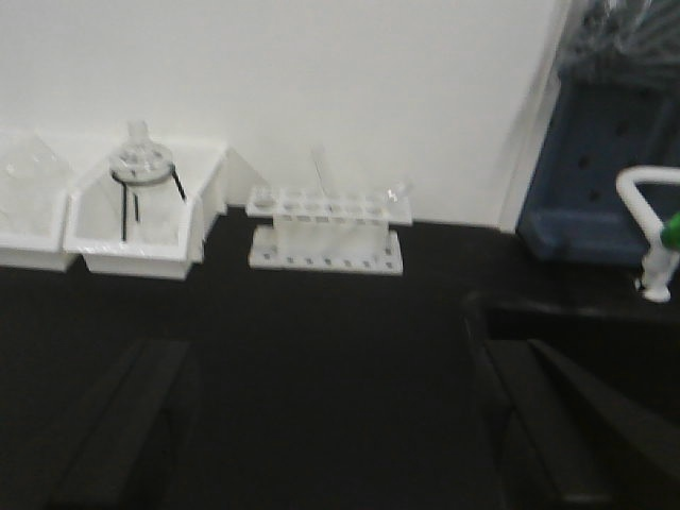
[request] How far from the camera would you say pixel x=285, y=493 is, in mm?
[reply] roughly 476 mm
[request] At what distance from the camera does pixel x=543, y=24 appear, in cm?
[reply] roughly 70.9 cm
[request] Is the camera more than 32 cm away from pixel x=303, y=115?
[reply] yep
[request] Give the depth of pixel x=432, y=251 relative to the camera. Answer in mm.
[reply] roughly 803 mm
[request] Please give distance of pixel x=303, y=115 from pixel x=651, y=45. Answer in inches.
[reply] roughly 17.9 in
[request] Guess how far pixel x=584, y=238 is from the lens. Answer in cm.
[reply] roughly 77.3 cm
